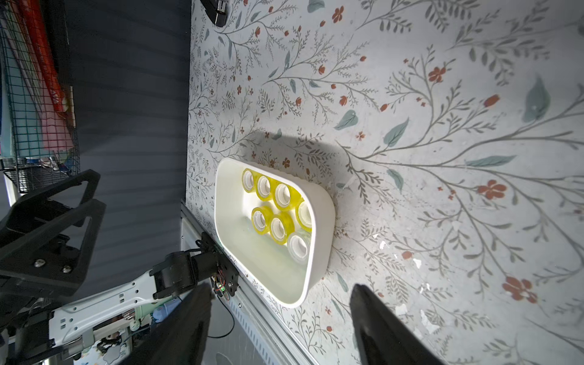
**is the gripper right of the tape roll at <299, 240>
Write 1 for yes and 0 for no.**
0

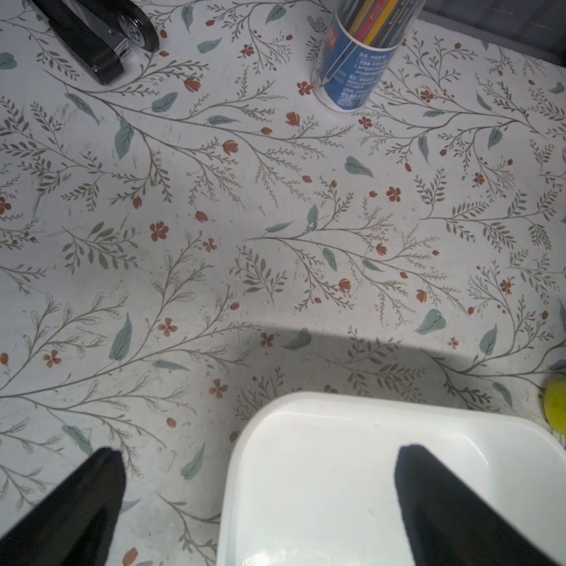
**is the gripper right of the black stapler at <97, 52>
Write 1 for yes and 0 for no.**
1

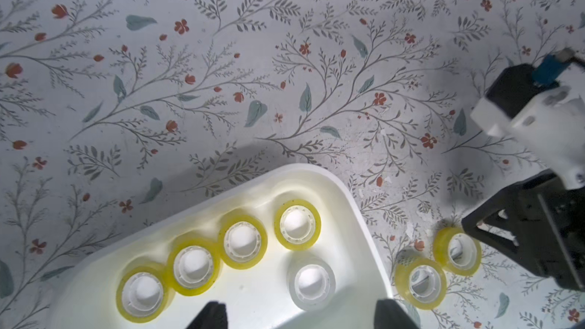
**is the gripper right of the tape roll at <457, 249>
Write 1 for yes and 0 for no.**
0

